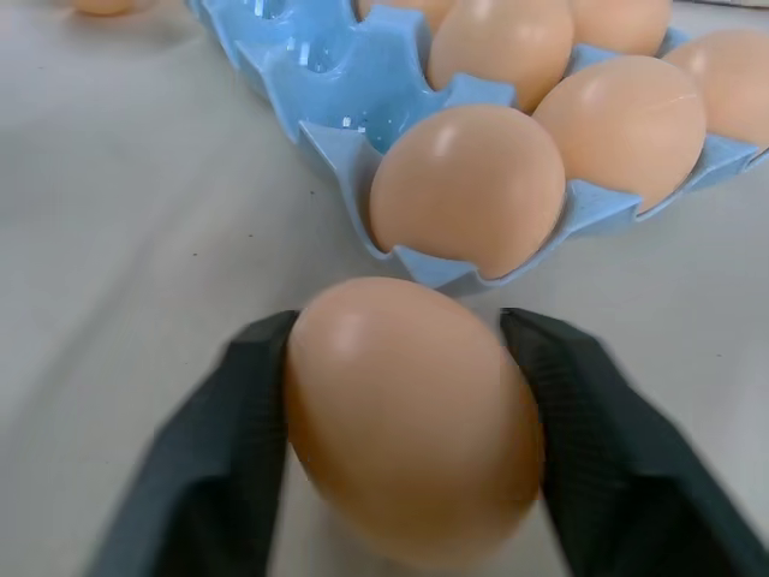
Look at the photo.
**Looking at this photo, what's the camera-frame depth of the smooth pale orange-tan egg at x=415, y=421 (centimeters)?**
7.0

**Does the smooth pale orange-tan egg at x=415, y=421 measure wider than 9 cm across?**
No.

